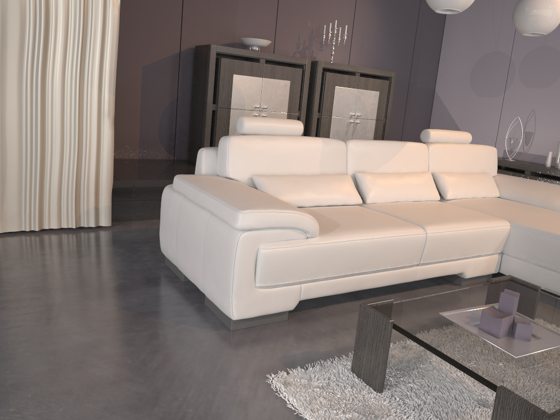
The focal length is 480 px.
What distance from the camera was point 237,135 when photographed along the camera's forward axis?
261cm

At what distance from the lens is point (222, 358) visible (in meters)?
1.81

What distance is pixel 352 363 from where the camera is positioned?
1.78m

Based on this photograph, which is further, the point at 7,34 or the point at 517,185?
the point at 517,185

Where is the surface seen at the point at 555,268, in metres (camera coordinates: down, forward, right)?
(0.45, 2.66, 1.51)

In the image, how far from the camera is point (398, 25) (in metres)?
5.78

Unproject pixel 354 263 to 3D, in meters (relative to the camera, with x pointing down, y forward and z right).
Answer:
(0.36, 2.25, 0.34)

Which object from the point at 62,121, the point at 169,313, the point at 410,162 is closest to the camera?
the point at 169,313

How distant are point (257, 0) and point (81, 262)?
3.21 metres

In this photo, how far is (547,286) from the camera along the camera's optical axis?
2.70 metres

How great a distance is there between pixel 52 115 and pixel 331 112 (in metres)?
2.82

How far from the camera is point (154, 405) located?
4.95 ft

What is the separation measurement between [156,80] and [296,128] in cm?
206

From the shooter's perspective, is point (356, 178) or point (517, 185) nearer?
point (356, 178)

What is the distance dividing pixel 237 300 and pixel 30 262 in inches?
50.5

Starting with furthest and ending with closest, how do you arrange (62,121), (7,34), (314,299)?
(62,121)
(7,34)
(314,299)

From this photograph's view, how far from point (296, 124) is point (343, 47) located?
2886 mm

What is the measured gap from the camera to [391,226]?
2.41 meters

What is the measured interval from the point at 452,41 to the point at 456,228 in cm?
421

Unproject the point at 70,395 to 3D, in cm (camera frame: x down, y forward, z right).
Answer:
(66, 152, -66)

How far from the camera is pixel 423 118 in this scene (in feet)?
20.7

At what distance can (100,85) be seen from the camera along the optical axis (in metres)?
3.09
